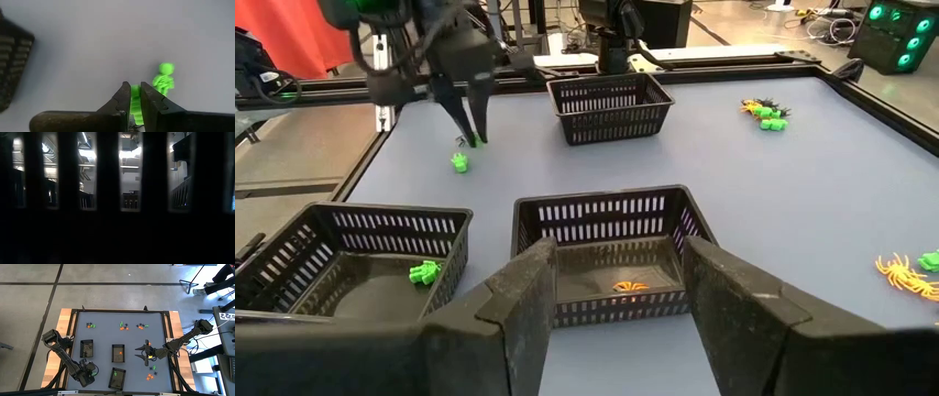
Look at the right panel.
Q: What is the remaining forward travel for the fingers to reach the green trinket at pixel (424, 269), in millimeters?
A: 171 millimeters more.
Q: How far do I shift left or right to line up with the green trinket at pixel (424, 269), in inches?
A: From here, 5.9 inches left.
